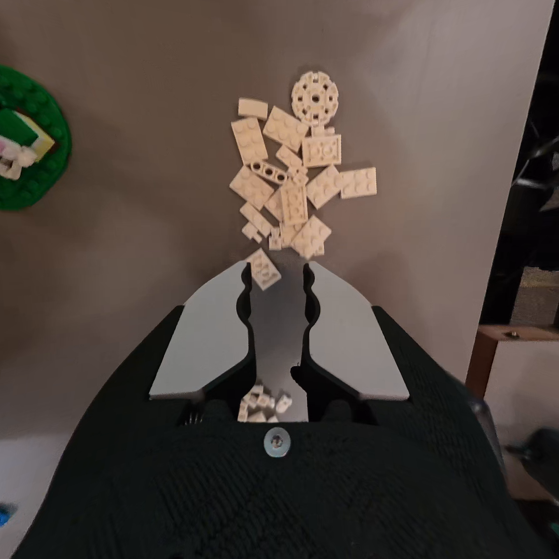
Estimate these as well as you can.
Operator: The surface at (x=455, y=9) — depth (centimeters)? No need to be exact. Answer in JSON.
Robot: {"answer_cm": 14}
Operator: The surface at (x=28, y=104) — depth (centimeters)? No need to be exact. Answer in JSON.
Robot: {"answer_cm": 13}
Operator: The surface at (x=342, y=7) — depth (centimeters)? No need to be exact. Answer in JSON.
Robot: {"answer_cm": 13}
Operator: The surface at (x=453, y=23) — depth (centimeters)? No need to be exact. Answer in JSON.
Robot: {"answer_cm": 14}
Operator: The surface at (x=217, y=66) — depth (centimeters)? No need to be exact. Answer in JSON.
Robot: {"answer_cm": 14}
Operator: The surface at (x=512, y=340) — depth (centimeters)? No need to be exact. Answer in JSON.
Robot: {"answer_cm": 19}
